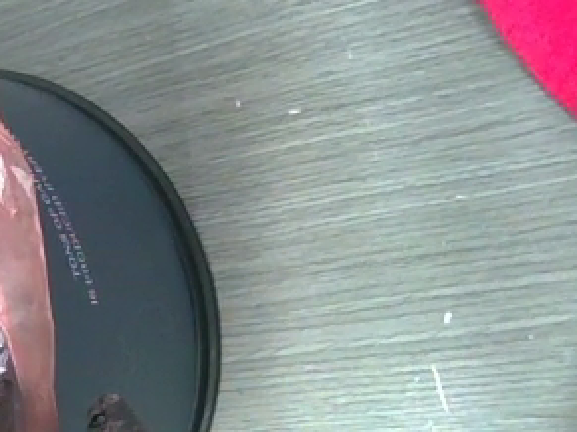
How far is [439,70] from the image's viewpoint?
32.0 centimetres

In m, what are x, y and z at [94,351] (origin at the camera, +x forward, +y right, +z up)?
(0.259, -0.059, -0.042)

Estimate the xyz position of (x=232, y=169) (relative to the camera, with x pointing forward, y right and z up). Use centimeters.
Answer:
(33.5, -2.2, 1.8)

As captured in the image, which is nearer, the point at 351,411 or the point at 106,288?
the point at 106,288

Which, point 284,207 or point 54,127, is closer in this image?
point 54,127

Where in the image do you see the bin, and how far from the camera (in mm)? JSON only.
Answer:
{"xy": [127, 278], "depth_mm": 279}

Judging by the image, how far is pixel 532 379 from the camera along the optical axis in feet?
1.023

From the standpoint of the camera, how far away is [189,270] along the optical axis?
1.068 ft

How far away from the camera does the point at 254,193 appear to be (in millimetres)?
334

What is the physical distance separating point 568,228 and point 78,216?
0.523 feet

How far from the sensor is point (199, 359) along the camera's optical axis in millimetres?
324

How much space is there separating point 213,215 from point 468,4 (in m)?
0.112

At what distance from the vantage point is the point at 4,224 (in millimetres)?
134

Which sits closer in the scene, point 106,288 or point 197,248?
point 106,288

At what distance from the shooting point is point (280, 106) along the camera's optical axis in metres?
0.332

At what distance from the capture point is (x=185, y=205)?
339mm

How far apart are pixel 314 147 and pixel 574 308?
3.98 inches

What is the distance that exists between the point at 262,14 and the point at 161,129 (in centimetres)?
5.6
